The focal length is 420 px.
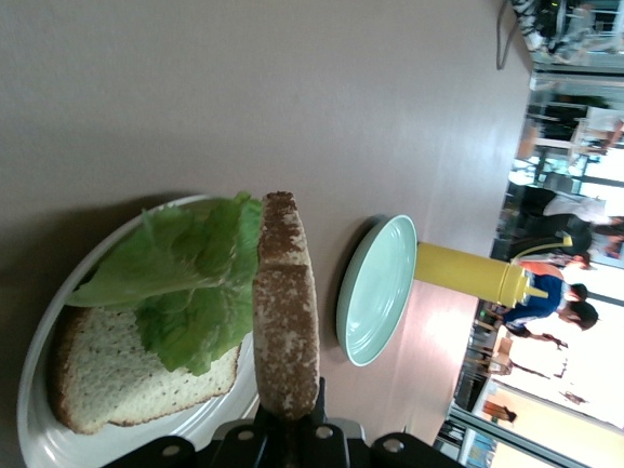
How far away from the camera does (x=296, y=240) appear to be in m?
0.134

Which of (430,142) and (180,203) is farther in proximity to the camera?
(430,142)

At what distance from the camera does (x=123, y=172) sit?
0.231 m

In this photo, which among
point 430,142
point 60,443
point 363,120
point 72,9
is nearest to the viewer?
point 72,9

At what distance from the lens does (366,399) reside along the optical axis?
671mm

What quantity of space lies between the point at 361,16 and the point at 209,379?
349mm

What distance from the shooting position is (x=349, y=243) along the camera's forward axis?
1.604 ft

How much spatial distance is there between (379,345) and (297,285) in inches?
19.87

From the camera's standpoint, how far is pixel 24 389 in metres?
0.192

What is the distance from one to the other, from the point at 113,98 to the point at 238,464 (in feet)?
0.624

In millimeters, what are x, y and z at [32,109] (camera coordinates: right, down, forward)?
(-123, -55, 188)

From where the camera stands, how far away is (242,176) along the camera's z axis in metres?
0.311

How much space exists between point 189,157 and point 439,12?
0.455 m

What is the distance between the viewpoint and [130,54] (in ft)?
0.719

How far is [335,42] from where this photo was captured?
37.3 centimetres

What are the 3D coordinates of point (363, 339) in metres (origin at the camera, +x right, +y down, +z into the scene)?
(0.071, 0.146, 0.571)

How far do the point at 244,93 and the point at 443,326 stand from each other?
93.7 cm

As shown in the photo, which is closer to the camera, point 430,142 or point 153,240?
point 153,240

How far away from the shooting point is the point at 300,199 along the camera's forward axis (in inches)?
15.03

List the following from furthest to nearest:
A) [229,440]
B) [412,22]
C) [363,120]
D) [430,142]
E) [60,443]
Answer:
[430,142]
[412,22]
[363,120]
[60,443]
[229,440]

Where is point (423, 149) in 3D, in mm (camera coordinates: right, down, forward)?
(168, -127, 628)

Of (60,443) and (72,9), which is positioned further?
(60,443)

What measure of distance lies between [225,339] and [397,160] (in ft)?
1.273
